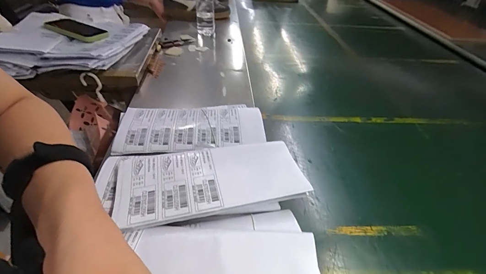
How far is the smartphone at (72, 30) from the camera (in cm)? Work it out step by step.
Edges: (49, 21), (103, 39)
True size across the view: about 14.6 cm
Apparent size = sqrt((103 - 49)^2 + (39 - 21)^2) = 57 px
Focal length: about 270 px
Depth = focal length * true size / apparent size = 270 * 14.6 / 57 = 69.2 cm
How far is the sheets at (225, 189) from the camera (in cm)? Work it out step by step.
Edges: (111, 215), (311, 185)
True size across the view: about 29.0 cm
Apparent size = sqrt((311 - 111)^2 + (215 - 185)^2) = 202 px
Depth = focal length * true size / apparent size = 270 * 29.0 / 202 = 38.8 cm
